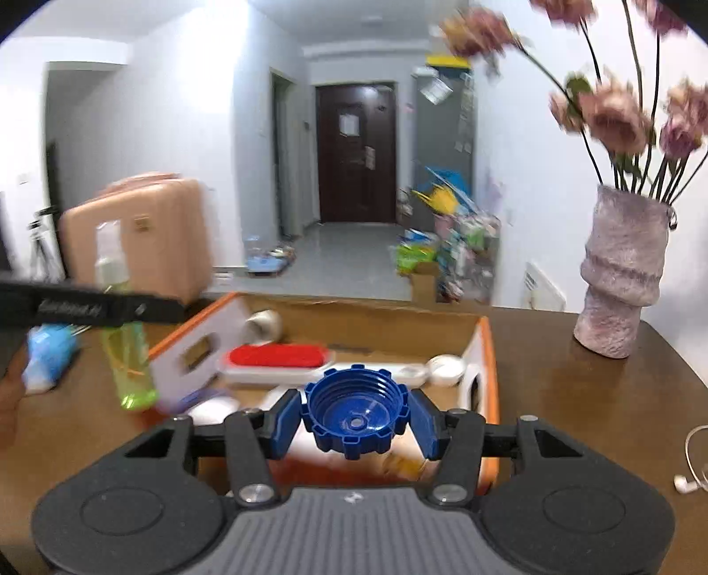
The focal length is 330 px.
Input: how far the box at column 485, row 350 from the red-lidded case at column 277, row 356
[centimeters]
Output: 22.4 centimeters.
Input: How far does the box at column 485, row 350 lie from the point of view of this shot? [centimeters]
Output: 30.0 centimeters.
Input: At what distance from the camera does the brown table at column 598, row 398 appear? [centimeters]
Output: 31.2 centimeters.
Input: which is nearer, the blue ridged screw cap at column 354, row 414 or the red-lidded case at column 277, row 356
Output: The blue ridged screw cap.
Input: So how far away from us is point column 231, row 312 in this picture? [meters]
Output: 0.418 meters.
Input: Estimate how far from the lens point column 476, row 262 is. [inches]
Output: 75.4 inches.
